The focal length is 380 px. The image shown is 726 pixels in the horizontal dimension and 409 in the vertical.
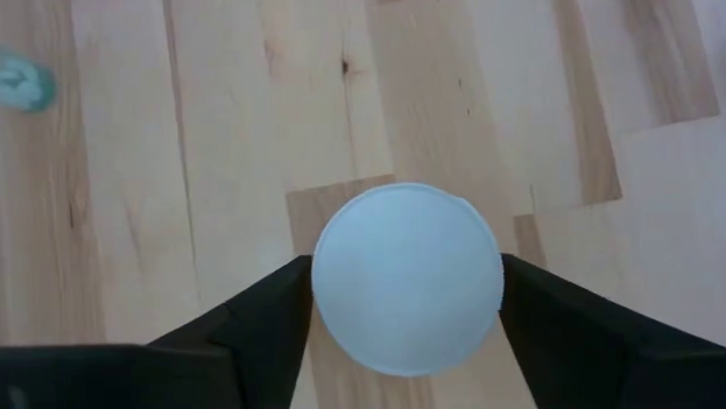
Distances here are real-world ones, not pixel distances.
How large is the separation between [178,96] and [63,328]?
0.370 feet

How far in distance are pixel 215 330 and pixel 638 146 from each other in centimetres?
16.5

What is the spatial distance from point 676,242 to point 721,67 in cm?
7.3

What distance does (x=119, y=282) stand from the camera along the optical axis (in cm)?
16.3

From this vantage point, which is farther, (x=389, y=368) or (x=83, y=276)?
(x=83, y=276)

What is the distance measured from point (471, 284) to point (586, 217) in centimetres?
9.0

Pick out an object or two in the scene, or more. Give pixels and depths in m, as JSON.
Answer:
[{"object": "white cap", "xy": [407, 279], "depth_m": 0.086}]

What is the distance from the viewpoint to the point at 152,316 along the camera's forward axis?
0.161 meters

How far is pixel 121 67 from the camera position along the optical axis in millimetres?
171

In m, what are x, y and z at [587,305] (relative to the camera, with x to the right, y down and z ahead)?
(0.043, 0.019, 0.071)

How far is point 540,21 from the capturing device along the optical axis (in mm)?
155

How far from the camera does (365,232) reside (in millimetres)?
89

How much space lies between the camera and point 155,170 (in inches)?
6.53

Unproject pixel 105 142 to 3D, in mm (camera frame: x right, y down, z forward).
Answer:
(-115, -28, 169)

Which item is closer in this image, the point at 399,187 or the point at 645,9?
the point at 399,187

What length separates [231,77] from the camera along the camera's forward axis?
166 mm

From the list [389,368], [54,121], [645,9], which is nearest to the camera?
[389,368]

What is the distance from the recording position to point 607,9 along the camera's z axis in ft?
0.501
